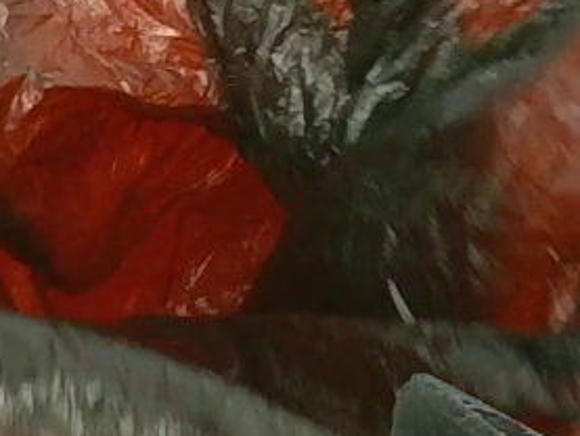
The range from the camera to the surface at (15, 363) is 21.6cm.
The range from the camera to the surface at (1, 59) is 34.6cm.
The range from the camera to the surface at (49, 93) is 35.9cm.
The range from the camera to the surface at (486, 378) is 22.9cm.
